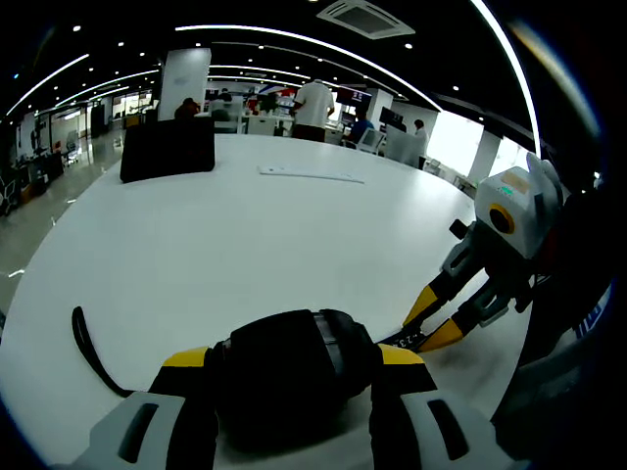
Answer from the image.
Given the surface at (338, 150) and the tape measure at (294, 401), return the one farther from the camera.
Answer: The surface at (338, 150)
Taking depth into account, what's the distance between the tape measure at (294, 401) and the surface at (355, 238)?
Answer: Roughly 26.3cm
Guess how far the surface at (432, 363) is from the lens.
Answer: Roughly 15.3cm
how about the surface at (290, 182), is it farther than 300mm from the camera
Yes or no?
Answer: Yes
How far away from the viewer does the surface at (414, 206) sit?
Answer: Roughly 51.6cm
